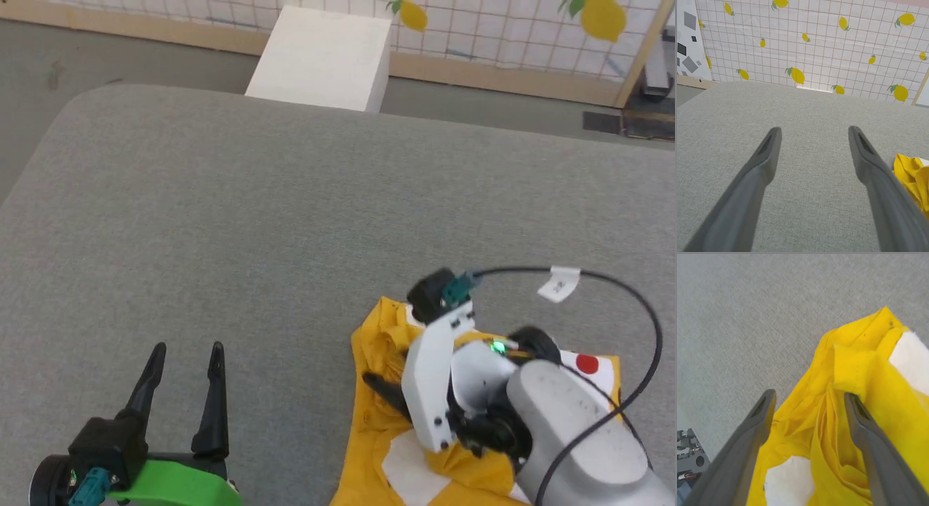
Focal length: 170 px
(1) Roughly how far is the white screen at (831, 46) from the point at (891, 191) in the actual scene?
Solution: approx. 91.2 centimetres
(2) Roughly how far is the point at (832, 200) from the point at (797, 54) in the actual scene?
Solution: approx. 85.3 centimetres
(3) Roughly how far is the point at (755, 47) from the point at (770, 162) in the actual scene?
Solution: approx. 100.5 centimetres
(4) Roughly how far is the point at (752, 143) from the point at (892, 83) in the actual scene?
Solution: approx. 87.7 centimetres
